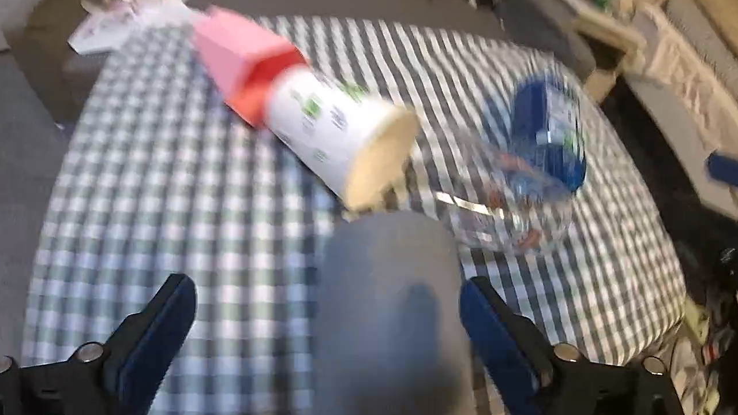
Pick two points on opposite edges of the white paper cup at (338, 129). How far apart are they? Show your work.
True span ≈ 5.7 cm
Edges: (318, 176), (357, 86)
Span in pixels = √((357 − 318)² + (176 − 86)²) = 98 px
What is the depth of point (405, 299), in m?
0.133
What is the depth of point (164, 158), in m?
0.227
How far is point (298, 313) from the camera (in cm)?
18.2
